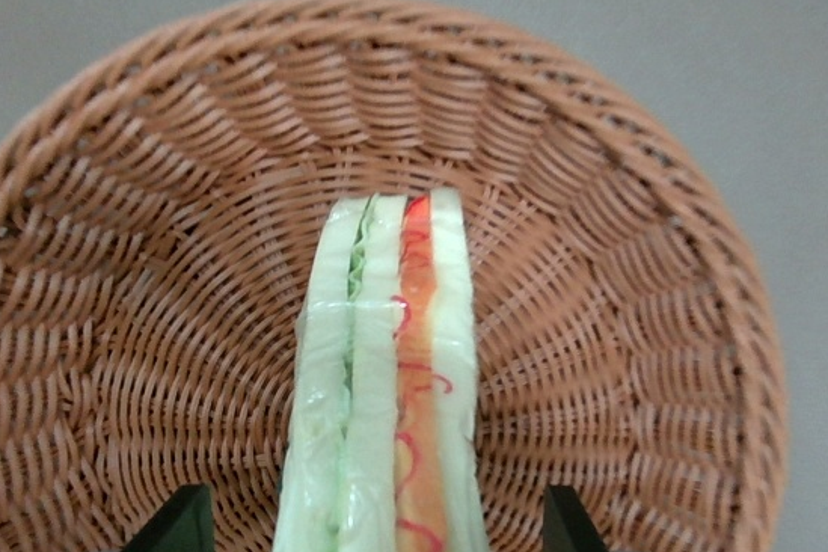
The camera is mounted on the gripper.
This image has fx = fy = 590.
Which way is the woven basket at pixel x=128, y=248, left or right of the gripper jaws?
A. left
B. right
A.
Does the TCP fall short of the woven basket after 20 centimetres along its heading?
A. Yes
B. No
B.
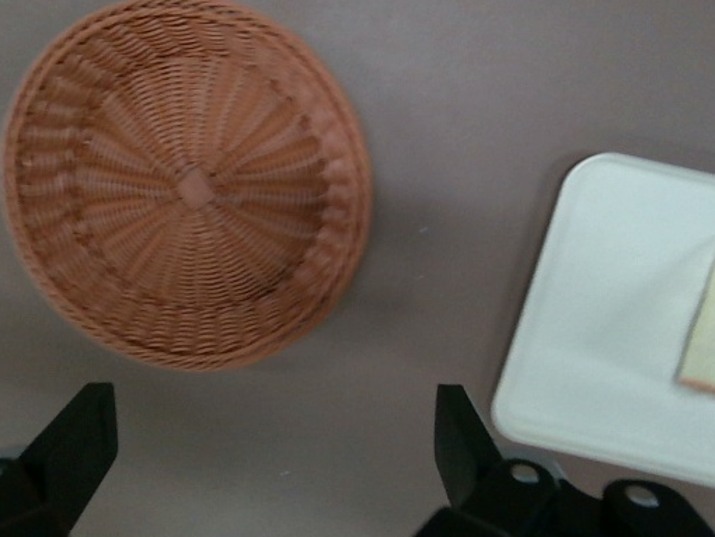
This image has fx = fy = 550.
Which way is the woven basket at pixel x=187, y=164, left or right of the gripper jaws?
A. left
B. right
A.
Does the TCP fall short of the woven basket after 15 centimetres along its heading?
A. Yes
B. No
A.
